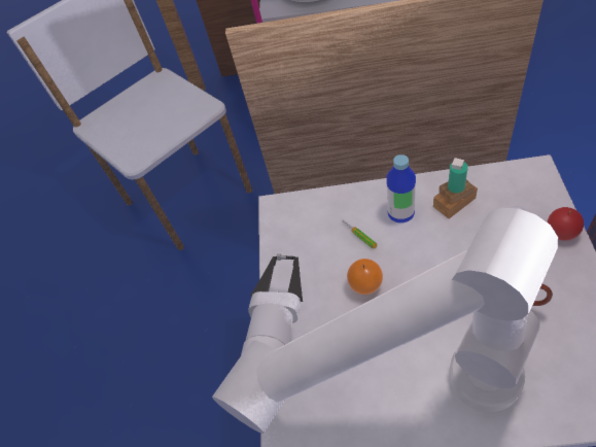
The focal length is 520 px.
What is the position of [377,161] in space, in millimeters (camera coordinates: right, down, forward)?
(239, -186, 1567)

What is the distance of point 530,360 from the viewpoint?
939mm

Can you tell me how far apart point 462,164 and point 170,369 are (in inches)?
49.42

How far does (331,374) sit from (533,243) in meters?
0.331

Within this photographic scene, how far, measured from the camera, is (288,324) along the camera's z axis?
90.0 centimetres

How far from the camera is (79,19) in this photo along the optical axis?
5.900ft

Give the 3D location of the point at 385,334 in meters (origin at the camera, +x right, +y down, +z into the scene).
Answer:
(0.118, 0.149, 0.695)

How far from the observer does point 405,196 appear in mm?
1099

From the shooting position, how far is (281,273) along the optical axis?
3.752ft

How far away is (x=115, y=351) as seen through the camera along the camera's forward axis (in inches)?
75.04

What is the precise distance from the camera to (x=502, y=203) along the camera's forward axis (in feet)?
3.805

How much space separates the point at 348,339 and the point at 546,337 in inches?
18.45

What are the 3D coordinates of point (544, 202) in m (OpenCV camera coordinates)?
(0.548, -0.046, 1.143)

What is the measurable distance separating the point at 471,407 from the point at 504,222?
421 mm

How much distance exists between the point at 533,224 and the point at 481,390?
0.390 metres

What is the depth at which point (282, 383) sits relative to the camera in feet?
2.527

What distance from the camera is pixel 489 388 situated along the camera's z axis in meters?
0.879
